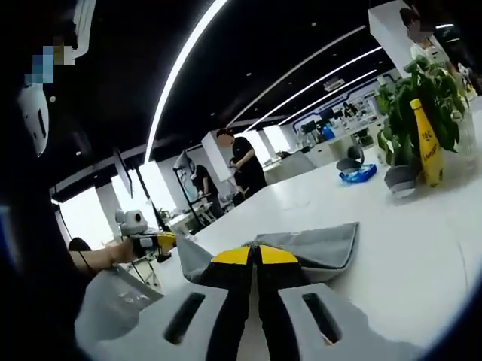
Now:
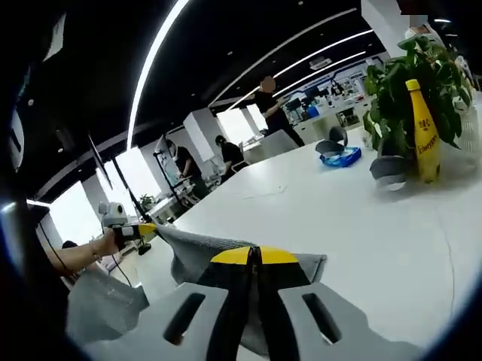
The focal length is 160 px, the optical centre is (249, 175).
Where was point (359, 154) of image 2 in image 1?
[375, 170]
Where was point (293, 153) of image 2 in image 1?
[314, 172]
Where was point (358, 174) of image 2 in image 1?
[375, 186]
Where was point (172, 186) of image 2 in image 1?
[190, 202]
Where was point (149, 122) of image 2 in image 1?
[168, 137]
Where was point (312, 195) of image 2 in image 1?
[335, 206]
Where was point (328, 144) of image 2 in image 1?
[347, 161]
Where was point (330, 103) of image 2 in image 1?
[345, 125]
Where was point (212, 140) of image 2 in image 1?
[229, 160]
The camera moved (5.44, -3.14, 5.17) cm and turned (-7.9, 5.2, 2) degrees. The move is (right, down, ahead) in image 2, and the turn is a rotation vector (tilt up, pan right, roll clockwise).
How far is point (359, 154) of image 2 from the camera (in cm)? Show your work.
Same point in image 1: (375, 170)
Lens distortion: too large to triangulate
Depth by eye ≈ 46.7 cm
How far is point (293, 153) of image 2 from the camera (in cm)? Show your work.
Same point in image 1: (314, 172)
Lens distortion: small
Corrected for the turn = (314, 172) rotated by (7.9, -5.2, -2) degrees = (298, 148)
Shift in x = 298 - 293 = 5 px, too small to triangulate
Depth by eye ≈ 102.5 cm
